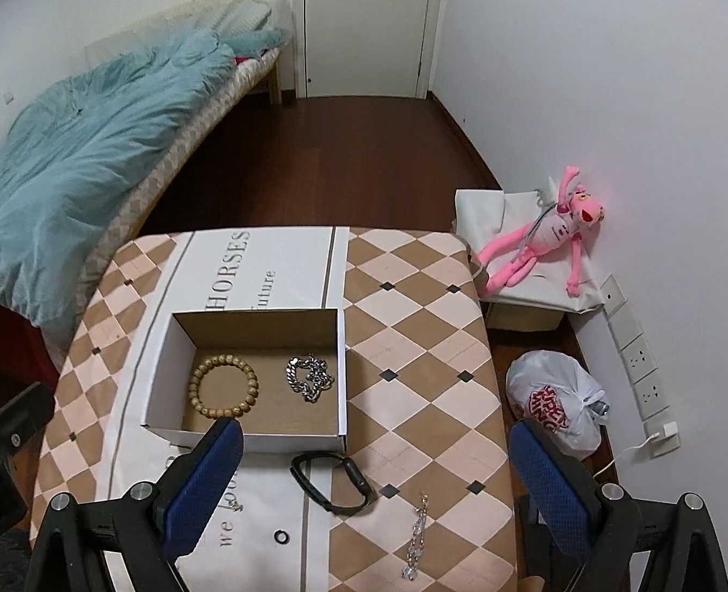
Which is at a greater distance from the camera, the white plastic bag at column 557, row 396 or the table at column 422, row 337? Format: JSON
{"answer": "white plastic bag"}
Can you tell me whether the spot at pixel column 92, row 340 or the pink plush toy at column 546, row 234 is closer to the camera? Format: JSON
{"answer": "spot at pixel column 92, row 340"}
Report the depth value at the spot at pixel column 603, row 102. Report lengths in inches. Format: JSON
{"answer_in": 22.5}
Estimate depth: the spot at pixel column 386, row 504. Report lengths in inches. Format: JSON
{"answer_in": 10.1}
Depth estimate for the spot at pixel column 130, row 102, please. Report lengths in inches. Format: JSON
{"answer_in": 25.3}
